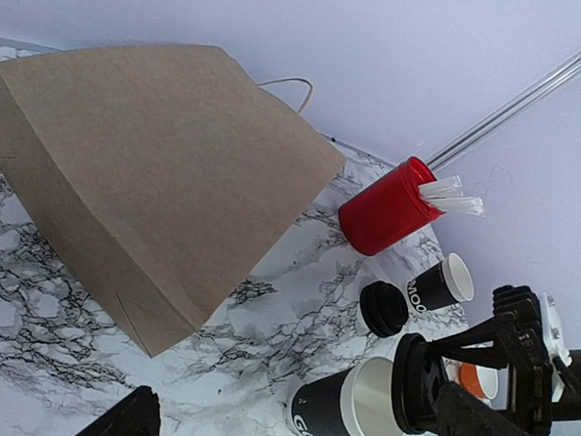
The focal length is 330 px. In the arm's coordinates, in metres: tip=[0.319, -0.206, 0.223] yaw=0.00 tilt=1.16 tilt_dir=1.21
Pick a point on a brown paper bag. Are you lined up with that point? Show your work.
Brown paper bag: at (161, 170)
Going straight down, the gripper lands at: (138, 412)
Error right in the picture ≈ -0.043 m, after correcting for the viewing angle (in raw pixels, the point is right of the landing spot)
Error up in the picture ≈ 0.160 m
Picture right, in the arm's axes = (cos(yaw), sin(yaw)) = (cos(0.00), sin(0.00)) = (1.000, 0.000)
Picture up, in the arm's axes = (-sin(yaw), cos(yaw)) = (0.000, 1.000)
Move = error right · picture right + error up · picture up = -0.043 · (1.000, 0.000) + 0.160 · (0.000, 1.000) = (-0.043, 0.160) m
New position = tip + move = (0.319, -0.206) + (-0.043, 0.160) = (0.276, -0.046) m
Distance to move = √((-0.043)² + 0.160²) = 0.166 m
Lined up (within 0.02 m)? 0.166 ≥ 0.02, so no
